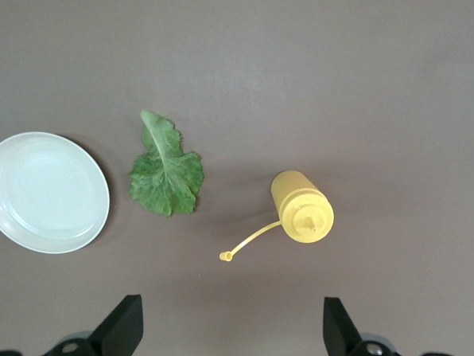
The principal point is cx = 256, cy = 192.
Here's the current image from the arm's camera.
Question: Along the camera's axes (x right, y up, z backward), how many millimeters is the lettuce leaf from the gripper's fingertips in x, in y, and in z? Make each value positive if it lies on that axis's positive side of the fingertips.
Answer: -134, 95, -323

Question: Tell me where the mustard bottle is, measured from the fingertips: x, y, z in millimeters, camera axes x right, y up, z backward.
Answer: 64, 43, -188

